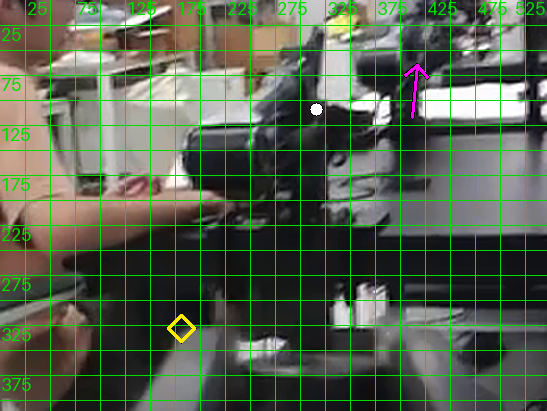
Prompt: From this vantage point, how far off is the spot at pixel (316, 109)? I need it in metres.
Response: 1.42 m.

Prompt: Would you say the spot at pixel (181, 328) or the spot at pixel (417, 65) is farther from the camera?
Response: The spot at pixel (417, 65).

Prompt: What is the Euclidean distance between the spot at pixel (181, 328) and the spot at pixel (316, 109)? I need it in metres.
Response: 0.46 m.

